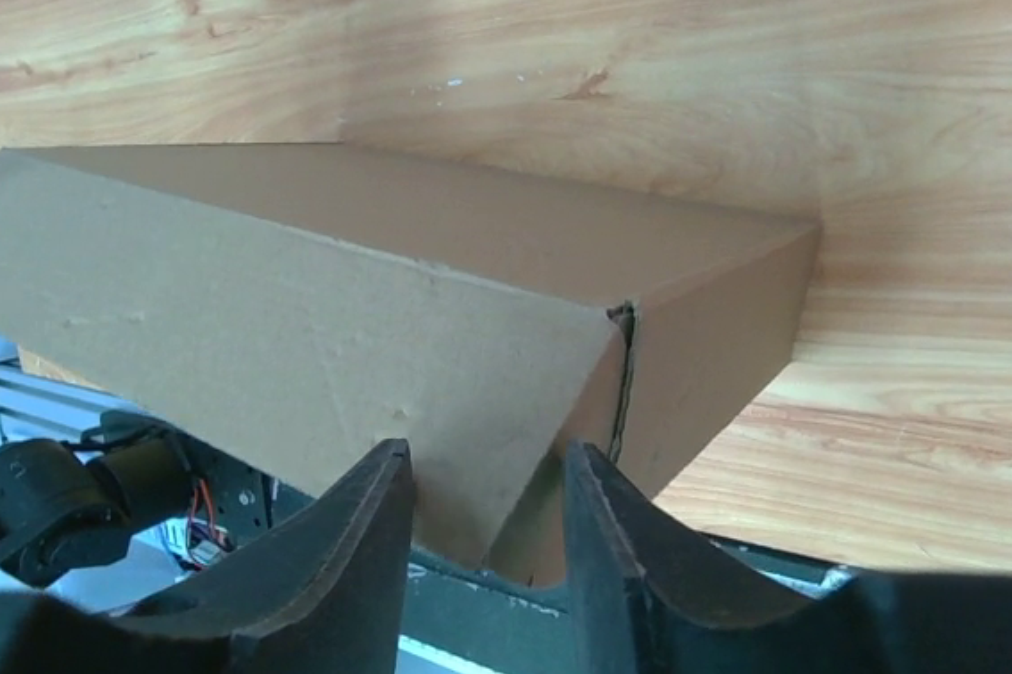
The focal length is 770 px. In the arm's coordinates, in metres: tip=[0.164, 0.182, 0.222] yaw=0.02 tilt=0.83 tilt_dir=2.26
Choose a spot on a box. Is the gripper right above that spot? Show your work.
Box: at (329, 298)
Going straight down, the gripper lands at: (465, 454)
Error right in the picture: about -0.051 m
Error up in the picture: about 0.024 m
Picture right, in the arm's axes = (cos(yaw), sin(yaw)) = (cos(0.02), sin(0.02)) = (1.000, 0.020)
Picture up, in the arm's axes = (-sin(yaw), cos(yaw)) = (-0.020, 1.000)
Move = error right * picture right + error up * picture up = -0.051 * (1.000, 0.020) + 0.024 * (-0.020, 1.000) = (-0.051, 0.023) m
New position = tip + move = (0.164, 0.182) + (-0.051, 0.023) = (0.113, 0.205) m
Distance to move = sqrt((-0.051)^2 + 0.023^2) = 0.056 m
Lined up (within 0.02 m)? 0.056 >= 0.02, so no
